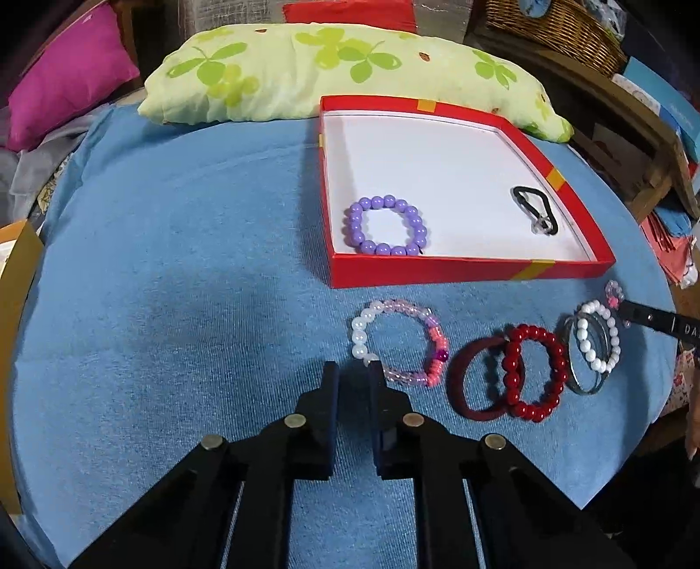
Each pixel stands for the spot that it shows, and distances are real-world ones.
**What's the spatial distance between the spot at pixel column 207, row 214 and the spot at pixel column 187, row 238?**
2.7 centimetres

**Straight-line distance, the spot at pixel column 302, row 295 to the spot at pixel column 156, row 141?**
37.1 centimetres

**Estimate depth: the spot at pixel column 302, row 295.**
15.4 centimetres

**The spot at pixel column 187, row 238 is how far from the camera?**
17.2 centimetres

**Of the two, the spot at pixel column 156, row 141 and the spot at pixel column 368, row 464, which is closest to the camera?**
the spot at pixel column 368, row 464

**The spot at pixel column 207, row 214 — depth?**
18.5 centimetres

**is the camera less than 14 centimetres away from the spot at pixel column 367, row 211
True or false?**
false

**Looking at this photo, what's the depth of the spot at pixel column 334, row 489?**
10.6 centimetres

